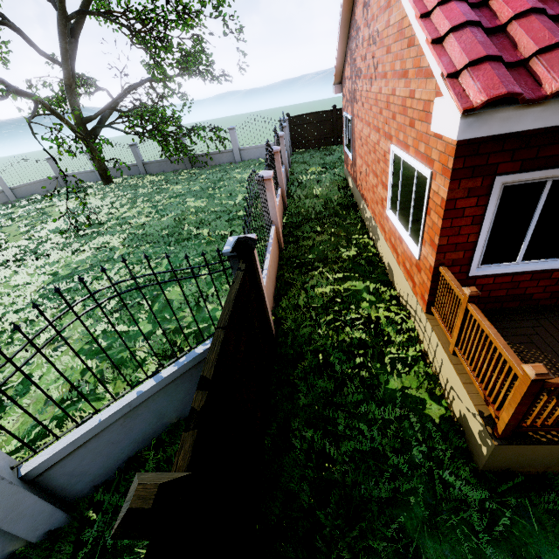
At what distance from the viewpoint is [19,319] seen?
7.79 m

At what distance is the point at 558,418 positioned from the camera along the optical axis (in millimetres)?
2701

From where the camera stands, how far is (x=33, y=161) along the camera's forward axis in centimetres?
5169

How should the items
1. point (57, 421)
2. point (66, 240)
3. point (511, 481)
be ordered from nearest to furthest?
1. point (511, 481)
2. point (57, 421)
3. point (66, 240)

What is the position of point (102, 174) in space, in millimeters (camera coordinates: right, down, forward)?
(-12419, -7390, 19625)

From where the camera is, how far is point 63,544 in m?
3.34

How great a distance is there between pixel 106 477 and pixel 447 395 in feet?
16.2

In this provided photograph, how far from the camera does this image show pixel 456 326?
361 centimetres

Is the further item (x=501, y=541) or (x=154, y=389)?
(x=154, y=389)

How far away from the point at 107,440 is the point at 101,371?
2485 mm

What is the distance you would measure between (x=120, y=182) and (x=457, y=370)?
23342mm

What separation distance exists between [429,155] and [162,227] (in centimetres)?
1030

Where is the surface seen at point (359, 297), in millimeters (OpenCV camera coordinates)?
(1766, 396, 6176)

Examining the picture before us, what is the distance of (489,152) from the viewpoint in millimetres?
3119

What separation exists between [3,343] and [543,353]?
1070 cm

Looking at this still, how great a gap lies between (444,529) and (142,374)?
17.1ft

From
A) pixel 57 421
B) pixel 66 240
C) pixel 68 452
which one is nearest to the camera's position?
pixel 68 452

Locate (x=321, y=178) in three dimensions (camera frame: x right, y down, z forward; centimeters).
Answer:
(201, -478, 1325)

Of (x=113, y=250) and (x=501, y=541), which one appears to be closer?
(x=501, y=541)

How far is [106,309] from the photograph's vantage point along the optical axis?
722 centimetres

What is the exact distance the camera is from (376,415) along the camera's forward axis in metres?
3.94

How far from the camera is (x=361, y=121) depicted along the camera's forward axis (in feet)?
26.4

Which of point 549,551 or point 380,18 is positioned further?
point 380,18
